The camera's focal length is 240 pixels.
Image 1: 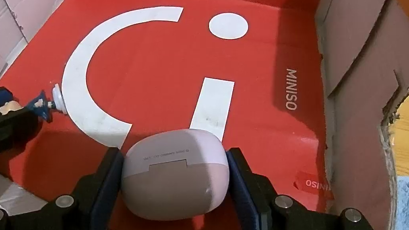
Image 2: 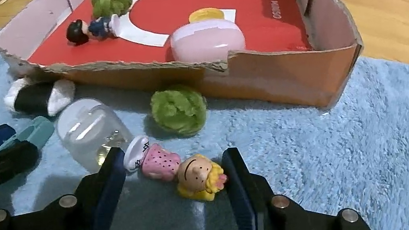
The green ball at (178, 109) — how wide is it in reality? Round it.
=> ~3 cm
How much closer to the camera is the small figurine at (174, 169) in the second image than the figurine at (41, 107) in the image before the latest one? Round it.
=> 2 cm
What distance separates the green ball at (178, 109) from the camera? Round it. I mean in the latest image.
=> ~13 cm
